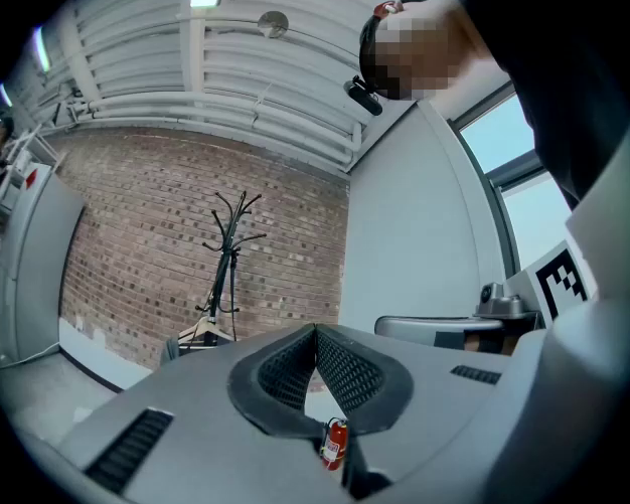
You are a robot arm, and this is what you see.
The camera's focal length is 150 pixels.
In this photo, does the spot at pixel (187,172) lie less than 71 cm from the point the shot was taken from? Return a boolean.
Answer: False
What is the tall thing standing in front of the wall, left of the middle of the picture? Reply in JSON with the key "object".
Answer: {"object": "coat rack"}
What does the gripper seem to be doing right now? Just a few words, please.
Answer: Possibly handling a small red fire extinguisher
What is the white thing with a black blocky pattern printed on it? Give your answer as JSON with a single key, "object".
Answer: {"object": "fiducial marker"}
